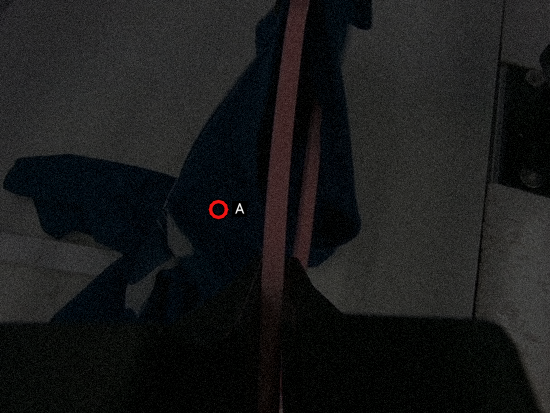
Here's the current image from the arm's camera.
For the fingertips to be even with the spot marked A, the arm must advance 13 cm.
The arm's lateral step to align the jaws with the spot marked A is 5 cm to the left.
